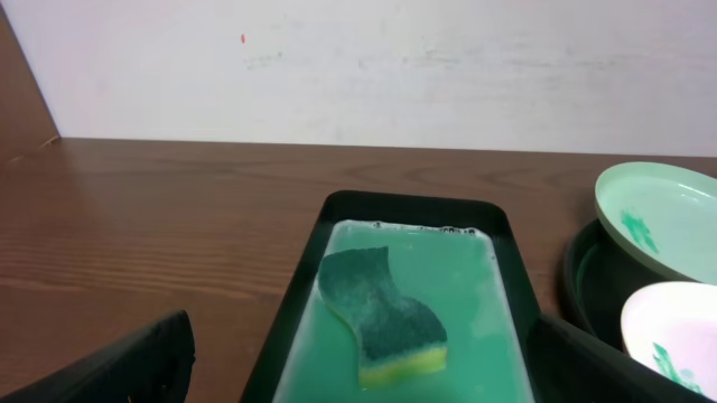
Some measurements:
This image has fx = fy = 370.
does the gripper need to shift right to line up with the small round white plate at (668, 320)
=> yes
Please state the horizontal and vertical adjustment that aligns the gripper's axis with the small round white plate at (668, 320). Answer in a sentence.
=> It's 24.7 centimetres right and 14.0 centimetres down in the gripper's frame.
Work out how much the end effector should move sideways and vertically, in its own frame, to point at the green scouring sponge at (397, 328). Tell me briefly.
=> The gripper should go 2.9 centimetres right and 14.5 centimetres down.
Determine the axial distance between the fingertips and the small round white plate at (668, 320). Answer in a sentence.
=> The forward offset of the small round white plate at (668, 320) from the gripper's fingertips along the approach axis is 14.7 centimetres.
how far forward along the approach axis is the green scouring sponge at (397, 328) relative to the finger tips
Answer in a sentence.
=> The green scouring sponge at (397, 328) lies ahead of the gripper tips, along the gripper axis, by 14.4 centimetres.
